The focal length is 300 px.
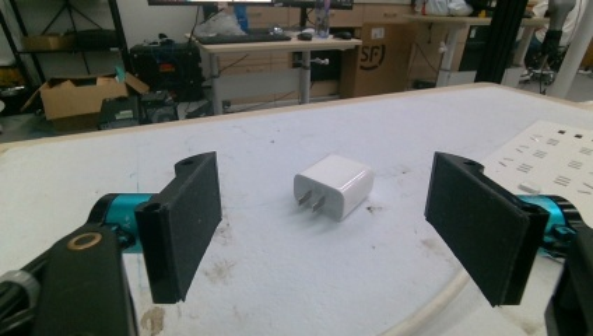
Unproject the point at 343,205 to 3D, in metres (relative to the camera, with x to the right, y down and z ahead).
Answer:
(0.034, 0.027, 0.222)

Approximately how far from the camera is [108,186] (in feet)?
0.885

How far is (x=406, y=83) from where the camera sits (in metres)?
2.731

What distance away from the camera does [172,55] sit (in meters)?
2.386

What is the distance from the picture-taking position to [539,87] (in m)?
2.805

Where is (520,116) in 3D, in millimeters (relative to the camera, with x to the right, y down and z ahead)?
(337, -76, 452)

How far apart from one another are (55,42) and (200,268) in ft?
9.679

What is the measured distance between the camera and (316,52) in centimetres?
241.1

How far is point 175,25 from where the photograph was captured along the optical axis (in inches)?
101.68

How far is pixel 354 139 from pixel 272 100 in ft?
6.938

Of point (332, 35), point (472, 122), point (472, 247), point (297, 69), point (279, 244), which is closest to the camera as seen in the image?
point (472, 247)

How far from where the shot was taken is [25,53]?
7.718ft

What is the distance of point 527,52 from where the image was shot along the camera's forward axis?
255.7 centimetres

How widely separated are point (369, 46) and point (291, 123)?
91.34 inches

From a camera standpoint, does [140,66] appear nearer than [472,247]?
No

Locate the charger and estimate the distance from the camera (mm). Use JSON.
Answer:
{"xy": [333, 186], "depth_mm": 223}

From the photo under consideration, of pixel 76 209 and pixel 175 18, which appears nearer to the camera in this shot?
pixel 76 209

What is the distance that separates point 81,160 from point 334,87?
8.674 ft
